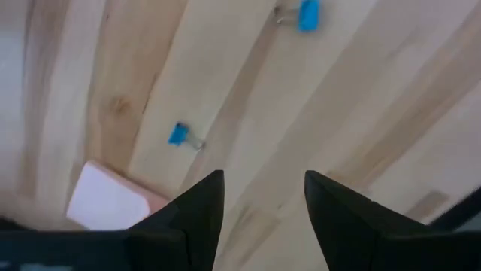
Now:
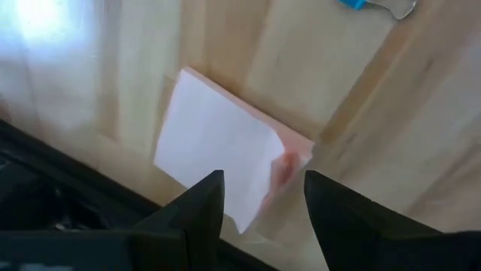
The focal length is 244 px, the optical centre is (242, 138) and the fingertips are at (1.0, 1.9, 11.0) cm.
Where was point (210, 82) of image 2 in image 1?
[106, 170]
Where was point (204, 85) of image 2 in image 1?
[101, 173]
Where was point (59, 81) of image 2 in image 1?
out of view
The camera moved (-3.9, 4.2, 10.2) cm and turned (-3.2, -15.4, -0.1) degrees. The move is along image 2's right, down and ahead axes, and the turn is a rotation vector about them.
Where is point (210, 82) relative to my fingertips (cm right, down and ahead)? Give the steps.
Match in image 1: (106, 170)
Lens distortion: small
Without the rotation = (106, 170) rotated by (3.2, 15.4, 0.1) degrees = (183, 153)
Disparity in y = 153 - 82 = 71 px
Pixels from centre = 153 - 138 = 15 px
Depth = (focal length * move down - pixels from centre * move ahead) / disparity = (244 * 4.2 - 15 * 10.2) / 71 = (1024.8 - 153) / 71 = 871.8 / 71 = 12.3 cm
Right of the camera = (x - centre x) * depth / focal length = (210 - 242) * 12.3 / 244 = -1.6 cm
Down from the camera = (y - centre y) * depth / focal length = (82 - 138) * 12.3 / 244 = -2.8 cm
Offset = (right, down, depth) - fingertips = (-1.6, -2.8, 12.3) - (1.0, 1.9, 11.0) = (-2.6, -4.7, 1.3) cm
Is that point where the fingertips would close? no
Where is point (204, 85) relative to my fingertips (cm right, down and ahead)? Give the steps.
Match in image 1: (101, 173)
Lens distortion: small
Without the rotation = (101, 173) rotated by (3.2, 15.4, 0.1) degrees = (179, 156)
Disparity in y = 156 - 85 = 71 px
Pixels from centre = 156 - 138 = 18 px
Depth = (focal length * move down - pixels from centre * move ahead) / disparity = (244 * 4.2 - 18 * 10.2) / 71 = (1024.8 - 183.6) / 71 = 841.2 / 71 = 11.8 cm
Right of the camera = (x - centre x) * depth / focal length = (204 - 242) * 11.8 / 244 = -1.8 cm
Down from the camera = (y - centre y) * depth / focal length = (85 - 138) * 11.8 / 244 = -2.6 cm
Offset = (right, down, depth) - fingertips = (-1.8, -2.6, 11.8) - (1.0, 1.9, 11.0) = (-2.8, -4.5, 0.8) cm
Is that point where the fingertips would close? no
